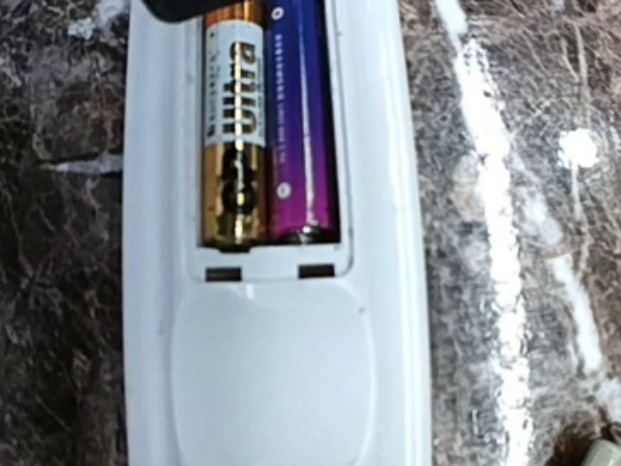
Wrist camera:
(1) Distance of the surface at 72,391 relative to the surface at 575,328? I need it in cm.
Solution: 9.6 cm.
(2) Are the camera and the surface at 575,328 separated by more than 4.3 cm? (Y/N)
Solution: Y.
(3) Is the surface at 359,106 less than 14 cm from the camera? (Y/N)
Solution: Y.
